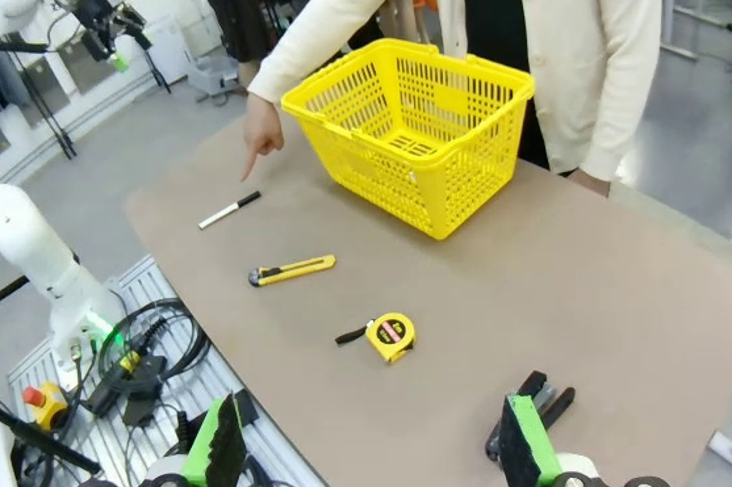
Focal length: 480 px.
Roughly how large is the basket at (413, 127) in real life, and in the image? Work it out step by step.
Physical size ~ 39.2 cm
Opposite edges: (287, 93), (514, 166)
Apparent size = sqrt((514 - 287)**2 + (166 - 93)**2) = 238 px
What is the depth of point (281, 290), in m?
0.73
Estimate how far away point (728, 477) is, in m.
1.02
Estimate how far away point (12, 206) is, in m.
0.68
